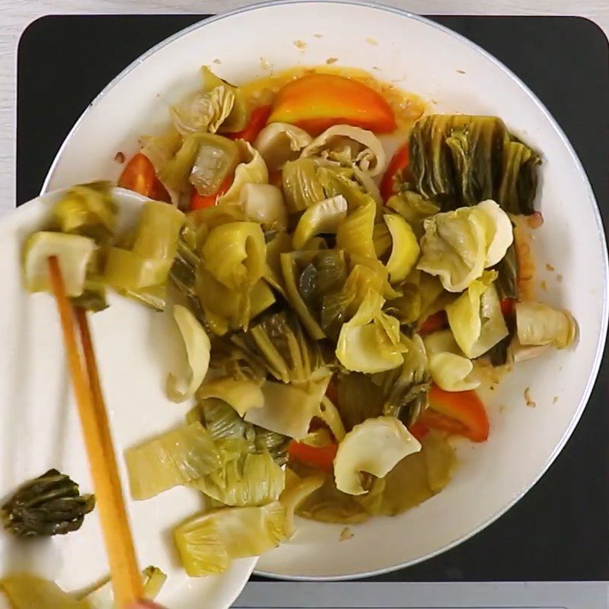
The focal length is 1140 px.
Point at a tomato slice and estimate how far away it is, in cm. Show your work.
Location: (332, 104)
Edge pixels: (275, 98), (393, 112)
Span in pixels = √((393 - 275)² + (112 - 98)²) = 119 px
True span ≈ 6.3 cm
Distance = focal length · true span / span in pixels = 1140 · 6.3 / 119 = 60.4 cm
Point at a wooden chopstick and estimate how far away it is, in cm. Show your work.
Location: (97, 447)
Edge pixels: (55, 259), (131, 600)
Span in pixels = √((131 - 55)² + (600 - 259)²) = 349 px
True span ≈ 15.6 cm
Distance = focal length · true span / span in pixels = 1140 · 15.6 / 349 = 51.0 cm
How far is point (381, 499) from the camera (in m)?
0.613
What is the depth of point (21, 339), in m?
0.492
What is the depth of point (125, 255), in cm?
50.7
